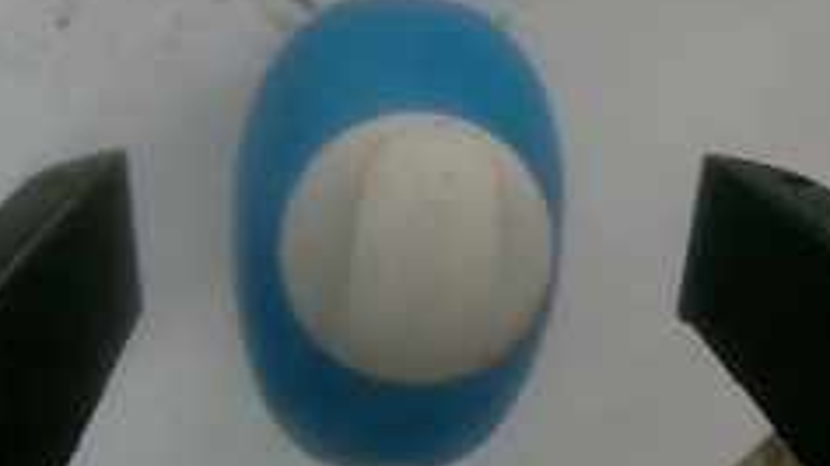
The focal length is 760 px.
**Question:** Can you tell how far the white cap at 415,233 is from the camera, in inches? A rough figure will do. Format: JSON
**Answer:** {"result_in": 3}

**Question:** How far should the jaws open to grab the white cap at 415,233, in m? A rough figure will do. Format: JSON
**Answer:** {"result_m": 0.03}

